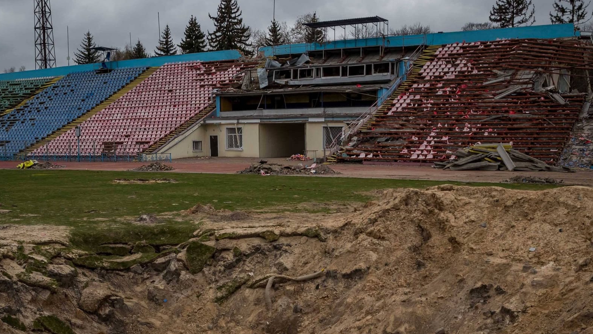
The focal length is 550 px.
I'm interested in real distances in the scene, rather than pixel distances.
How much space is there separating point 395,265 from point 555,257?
7.63ft

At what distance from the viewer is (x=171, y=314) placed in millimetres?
9121

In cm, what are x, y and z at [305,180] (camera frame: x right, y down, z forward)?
(35, 52, 2100)

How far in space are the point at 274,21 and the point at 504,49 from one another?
133ft

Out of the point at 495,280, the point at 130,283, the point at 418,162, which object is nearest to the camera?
the point at 495,280

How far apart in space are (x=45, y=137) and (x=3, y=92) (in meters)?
15.8

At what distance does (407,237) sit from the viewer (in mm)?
9225

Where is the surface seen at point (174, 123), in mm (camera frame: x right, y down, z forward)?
(-9325, -3319, 41859)

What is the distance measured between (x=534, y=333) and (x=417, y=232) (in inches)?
122

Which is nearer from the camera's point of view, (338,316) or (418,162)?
(338,316)

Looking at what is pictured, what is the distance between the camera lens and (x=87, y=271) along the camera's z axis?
9308 mm

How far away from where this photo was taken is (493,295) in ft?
23.7

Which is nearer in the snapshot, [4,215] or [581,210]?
[581,210]

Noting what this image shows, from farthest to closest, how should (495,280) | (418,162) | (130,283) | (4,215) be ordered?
1. (418,162)
2. (4,215)
3. (130,283)
4. (495,280)

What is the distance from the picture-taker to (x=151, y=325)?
28.9 feet

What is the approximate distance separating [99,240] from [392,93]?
97.8 ft

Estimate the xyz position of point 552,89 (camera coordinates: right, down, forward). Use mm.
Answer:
(15586, -4726, 33905)

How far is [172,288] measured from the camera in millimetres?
9504

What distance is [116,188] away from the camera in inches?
718

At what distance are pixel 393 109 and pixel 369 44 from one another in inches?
396

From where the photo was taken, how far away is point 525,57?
3698cm

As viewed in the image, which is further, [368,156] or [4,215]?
[368,156]

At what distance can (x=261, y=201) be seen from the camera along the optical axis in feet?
48.0
